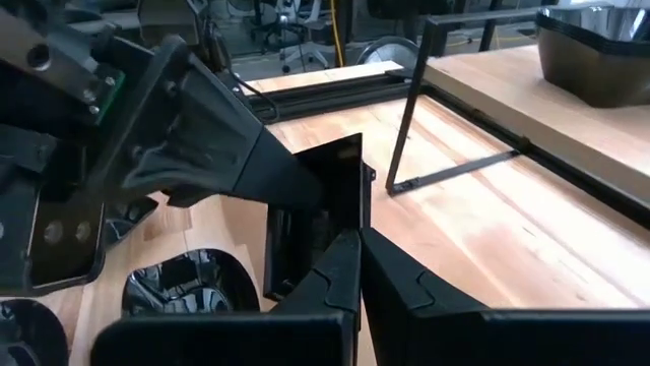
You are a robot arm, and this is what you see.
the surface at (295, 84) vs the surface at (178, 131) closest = the surface at (178, 131)
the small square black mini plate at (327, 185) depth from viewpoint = 13.5 centimeters
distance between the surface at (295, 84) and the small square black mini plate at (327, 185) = 52.6 centimeters
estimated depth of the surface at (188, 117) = 12.1 centimeters
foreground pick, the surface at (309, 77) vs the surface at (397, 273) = the surface at (397, 273)
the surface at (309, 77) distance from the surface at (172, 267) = 48.9 centimeters
